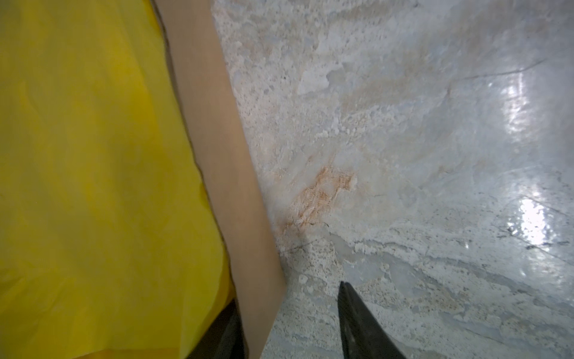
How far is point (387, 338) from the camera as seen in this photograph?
70 millimetres

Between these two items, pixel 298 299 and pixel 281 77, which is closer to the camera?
pixel 281 77

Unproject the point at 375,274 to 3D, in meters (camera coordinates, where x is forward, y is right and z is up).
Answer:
(0.118, 0.047, -0.053)

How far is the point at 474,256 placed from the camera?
10.4 cm

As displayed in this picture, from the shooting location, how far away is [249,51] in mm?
114

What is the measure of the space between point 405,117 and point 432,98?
0.045 feet

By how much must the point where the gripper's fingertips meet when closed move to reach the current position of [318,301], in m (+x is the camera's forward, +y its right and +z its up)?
(0.035, 0.016, -0.024)

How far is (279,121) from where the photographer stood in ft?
0.381

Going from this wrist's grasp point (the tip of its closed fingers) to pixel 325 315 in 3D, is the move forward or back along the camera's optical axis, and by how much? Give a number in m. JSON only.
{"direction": "forward", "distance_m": 0.035}

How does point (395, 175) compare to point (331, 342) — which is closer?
point (395, 175)

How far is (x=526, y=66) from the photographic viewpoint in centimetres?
8.7

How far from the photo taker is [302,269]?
5.04 inches

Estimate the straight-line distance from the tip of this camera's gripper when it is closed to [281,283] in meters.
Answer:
0.038

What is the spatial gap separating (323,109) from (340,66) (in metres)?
0.021

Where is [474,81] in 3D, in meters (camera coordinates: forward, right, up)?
(0.092, 0.082, 0.041)

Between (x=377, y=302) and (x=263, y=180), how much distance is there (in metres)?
0.096

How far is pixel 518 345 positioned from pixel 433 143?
0.110 meters

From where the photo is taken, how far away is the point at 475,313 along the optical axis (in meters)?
0.108

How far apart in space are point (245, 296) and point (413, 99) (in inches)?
4.53

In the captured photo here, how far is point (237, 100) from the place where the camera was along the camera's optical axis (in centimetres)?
12.0

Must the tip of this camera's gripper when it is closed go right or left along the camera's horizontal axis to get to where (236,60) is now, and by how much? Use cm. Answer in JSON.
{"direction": "left", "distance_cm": 3.3}

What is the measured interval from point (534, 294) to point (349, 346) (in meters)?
0.099

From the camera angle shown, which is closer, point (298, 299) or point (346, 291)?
point (346, 291)

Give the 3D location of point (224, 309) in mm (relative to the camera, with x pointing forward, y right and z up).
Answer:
(75, -27, -47)

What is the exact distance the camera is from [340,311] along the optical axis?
93 mm
